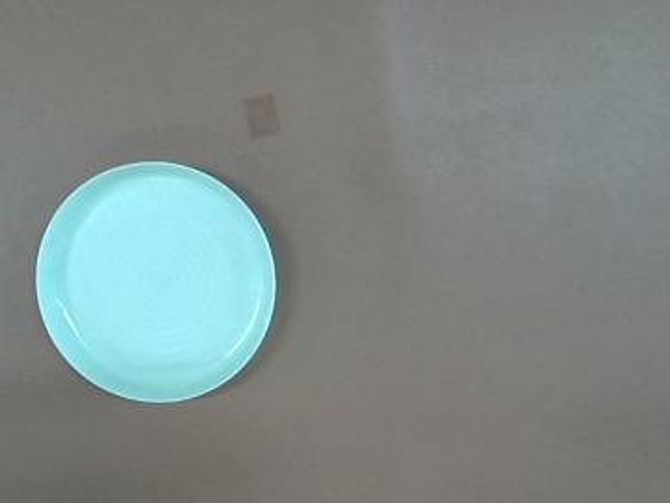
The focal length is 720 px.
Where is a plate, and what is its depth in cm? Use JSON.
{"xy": [153, 264], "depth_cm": 56.0}
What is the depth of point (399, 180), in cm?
54.9
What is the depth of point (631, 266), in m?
0.551
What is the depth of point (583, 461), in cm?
57.5
